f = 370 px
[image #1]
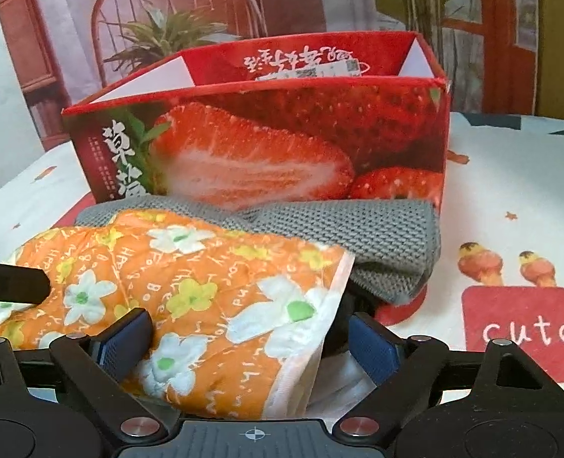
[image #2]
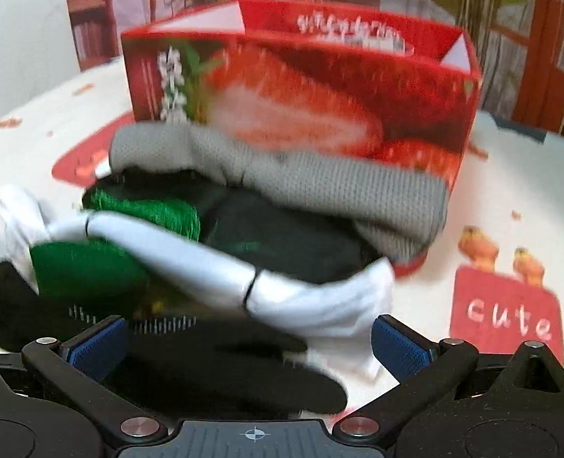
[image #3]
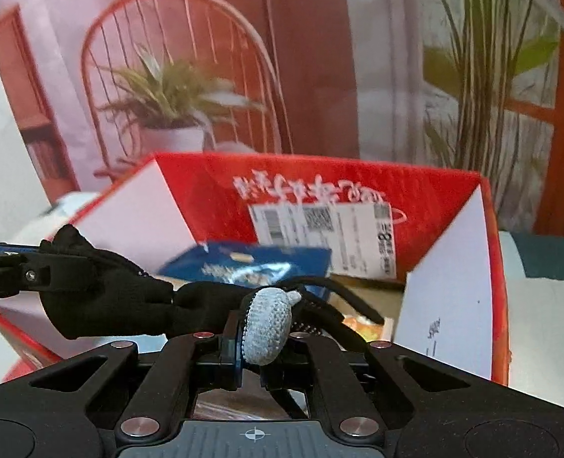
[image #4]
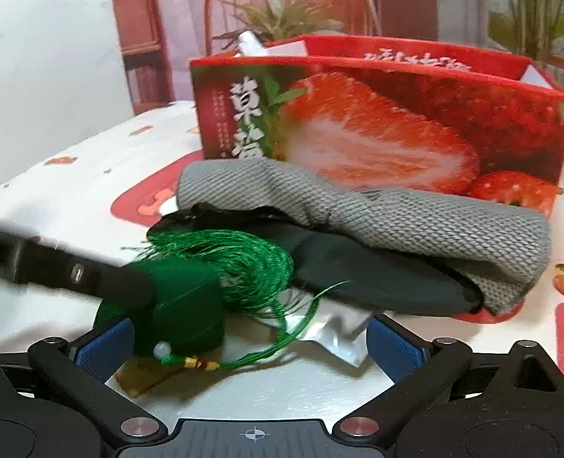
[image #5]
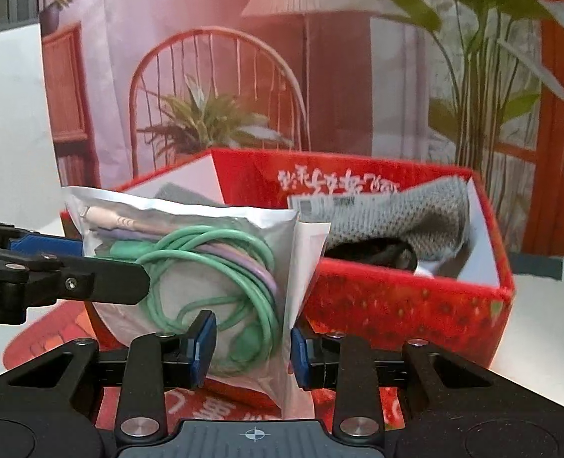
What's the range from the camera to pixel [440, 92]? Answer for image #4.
It's about 21.3 cm away.
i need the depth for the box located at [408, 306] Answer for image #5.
I'd estimate 16.6 cm.
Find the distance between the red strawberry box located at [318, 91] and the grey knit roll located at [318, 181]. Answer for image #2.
~6.6 cm
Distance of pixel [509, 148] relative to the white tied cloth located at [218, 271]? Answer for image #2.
About 41.6 cm apart.
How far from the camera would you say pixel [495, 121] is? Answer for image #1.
Somewhere near 45.6 cm.
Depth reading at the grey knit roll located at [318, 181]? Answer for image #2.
That's 25.9 cm.
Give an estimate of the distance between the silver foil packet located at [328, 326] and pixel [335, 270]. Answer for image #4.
Approximately 4.0 cm.
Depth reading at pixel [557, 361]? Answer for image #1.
Estimated at 17.0 cm.
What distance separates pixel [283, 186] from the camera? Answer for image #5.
Approximately 42.6 cm.
